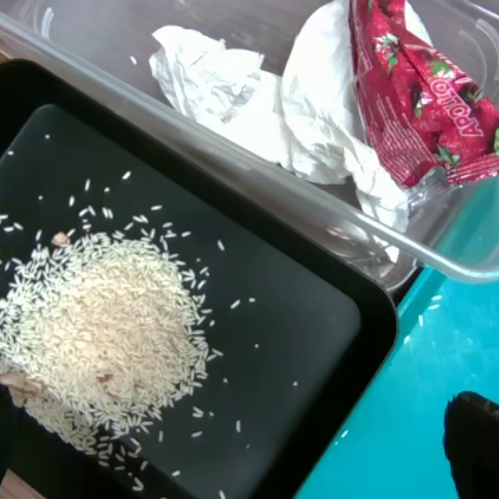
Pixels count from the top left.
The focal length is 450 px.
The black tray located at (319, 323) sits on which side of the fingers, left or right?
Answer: For the black tray located at (319, 323), it's right.
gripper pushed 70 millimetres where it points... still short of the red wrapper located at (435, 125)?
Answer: yep
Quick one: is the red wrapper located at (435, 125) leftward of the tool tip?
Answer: nope
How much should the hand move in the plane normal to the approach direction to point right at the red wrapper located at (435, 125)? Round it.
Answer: Move the gripper 0.09 metres to the right and 0.03 metres up.
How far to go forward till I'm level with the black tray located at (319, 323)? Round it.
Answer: 0.15 metres ahead.
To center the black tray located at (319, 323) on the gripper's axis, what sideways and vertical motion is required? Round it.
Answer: To center the black tray located at (319, 323) on the tool axis, the gripper moves 0.05 metres to the right and 0.08 metres down.
